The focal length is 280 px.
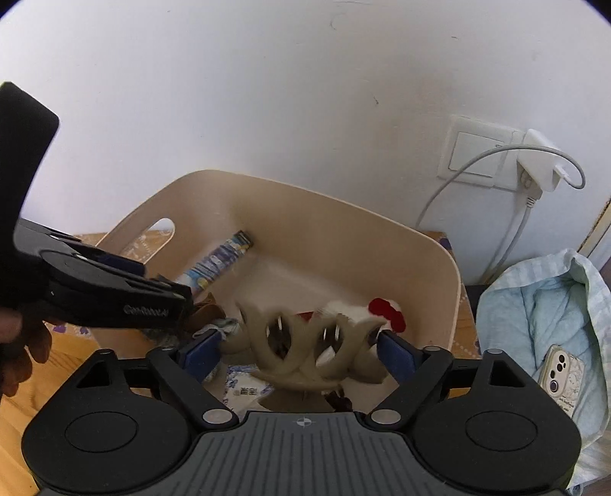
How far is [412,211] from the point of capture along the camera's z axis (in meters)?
0.35

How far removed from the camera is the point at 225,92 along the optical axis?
24.9cm

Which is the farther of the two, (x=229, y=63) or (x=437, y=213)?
(x=437, y=213)

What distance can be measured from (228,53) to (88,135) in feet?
0.73

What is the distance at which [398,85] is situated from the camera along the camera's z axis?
23.1 centimetres

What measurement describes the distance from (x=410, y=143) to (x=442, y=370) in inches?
10.92

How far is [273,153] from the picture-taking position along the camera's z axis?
30.4cm

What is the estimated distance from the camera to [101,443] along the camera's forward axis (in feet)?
0.14

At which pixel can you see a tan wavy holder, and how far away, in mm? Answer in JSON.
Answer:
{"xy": [305, 350], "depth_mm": 123}

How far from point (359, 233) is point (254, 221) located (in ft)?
0.39

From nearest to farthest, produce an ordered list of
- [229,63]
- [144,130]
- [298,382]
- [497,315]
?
[298,382], [229,63], [144,130], [497,315]

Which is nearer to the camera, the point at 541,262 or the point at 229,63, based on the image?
the point at 229,63

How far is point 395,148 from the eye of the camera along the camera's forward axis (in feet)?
0.94

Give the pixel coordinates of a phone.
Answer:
(561, 370)

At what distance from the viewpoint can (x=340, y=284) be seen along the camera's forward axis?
286mm

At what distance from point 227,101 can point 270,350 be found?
25.6cm

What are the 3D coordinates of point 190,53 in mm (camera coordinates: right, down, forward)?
(-109, -216, 212)

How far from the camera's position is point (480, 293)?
368 millimetres

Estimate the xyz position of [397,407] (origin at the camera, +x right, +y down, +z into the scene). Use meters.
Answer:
(0.023, 0.033, 0.062)
